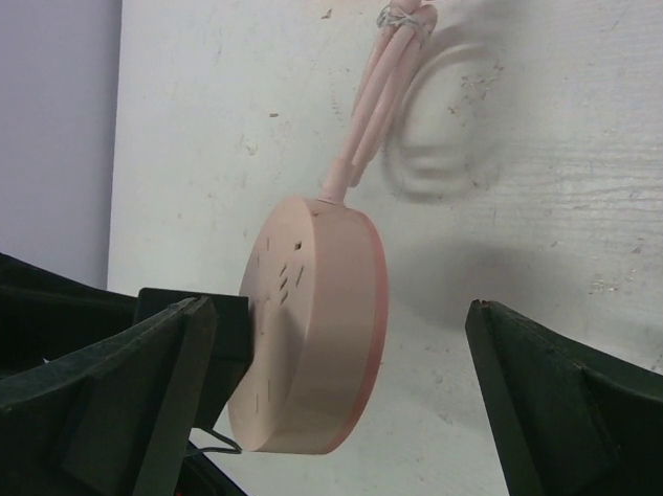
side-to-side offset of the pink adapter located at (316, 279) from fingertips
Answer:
Left: 7 mm
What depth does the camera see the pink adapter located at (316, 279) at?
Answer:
141 mm
